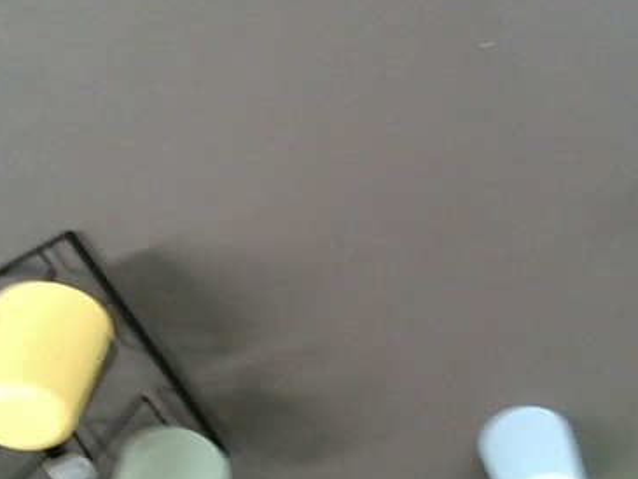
Prompt: Estimate depth: the spot at column 383, row 245.
Response: about 514 millimeters

Prompt: what depth is the spot at column 322, row 165 at
Response: about 497 millimeters

Prompt: What distance is the spot at column 339, row 142 from the camera at?
Response: about 490 millimeters

